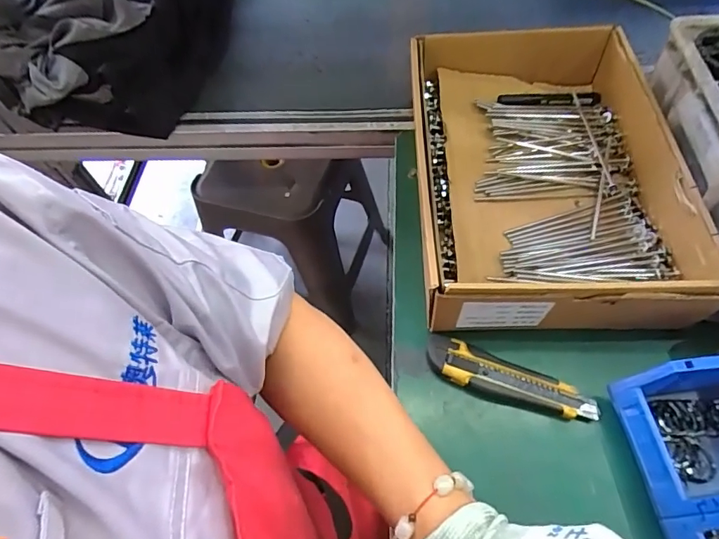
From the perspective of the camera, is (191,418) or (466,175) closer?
(191,418)

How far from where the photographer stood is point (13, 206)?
0.629 feet

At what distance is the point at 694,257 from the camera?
450 millimetres

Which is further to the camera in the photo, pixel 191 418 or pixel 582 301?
pixel 582 301

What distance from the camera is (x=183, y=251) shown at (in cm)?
27.6

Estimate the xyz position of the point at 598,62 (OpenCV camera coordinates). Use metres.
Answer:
(0.314, -0.273, 0.603)

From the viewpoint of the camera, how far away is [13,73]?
61.8 cm

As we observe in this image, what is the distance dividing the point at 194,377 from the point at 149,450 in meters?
0.043

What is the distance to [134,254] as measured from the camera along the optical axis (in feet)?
0.757

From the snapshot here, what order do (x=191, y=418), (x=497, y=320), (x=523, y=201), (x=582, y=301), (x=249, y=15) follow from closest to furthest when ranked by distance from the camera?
(x=191, y=418) → (x=582, y=301) → (x=497, y=320) → (x=523, y=201) → (x=249, y=15)

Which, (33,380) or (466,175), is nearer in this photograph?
(33,380)

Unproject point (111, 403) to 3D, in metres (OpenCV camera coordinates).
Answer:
(-0.099, 0.053, 0.198)

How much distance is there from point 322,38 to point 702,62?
62.1 cm

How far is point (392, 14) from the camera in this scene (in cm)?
85.6

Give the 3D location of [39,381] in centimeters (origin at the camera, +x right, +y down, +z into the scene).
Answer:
(-11.6, 4.0, 17.9)

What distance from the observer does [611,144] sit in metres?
0.563

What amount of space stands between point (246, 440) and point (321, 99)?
0.670 m

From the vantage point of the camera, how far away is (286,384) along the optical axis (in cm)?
32.8

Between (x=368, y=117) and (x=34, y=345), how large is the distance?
1.855 feet

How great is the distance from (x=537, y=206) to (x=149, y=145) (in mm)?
559

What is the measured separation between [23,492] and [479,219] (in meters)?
0.442

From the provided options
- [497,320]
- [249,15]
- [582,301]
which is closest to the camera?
[582,301]

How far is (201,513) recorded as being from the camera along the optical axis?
0.214m
